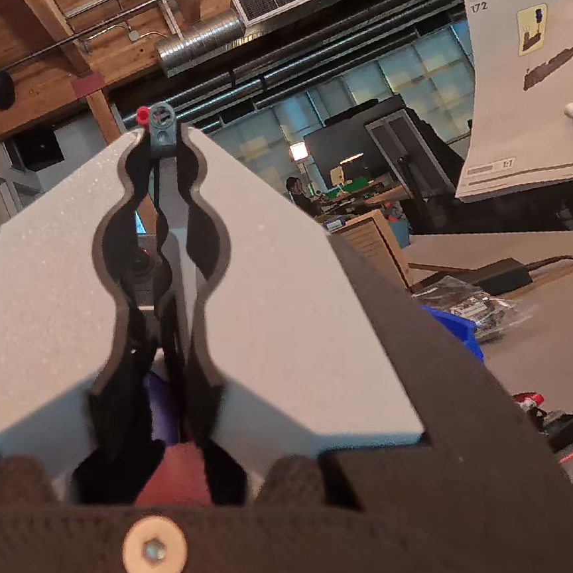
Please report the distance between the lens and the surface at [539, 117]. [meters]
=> 0.420 m.
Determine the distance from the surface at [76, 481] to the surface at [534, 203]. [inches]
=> 109.5 in.
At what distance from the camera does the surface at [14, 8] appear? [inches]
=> 148.5 in.
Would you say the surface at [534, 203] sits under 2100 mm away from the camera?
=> No.
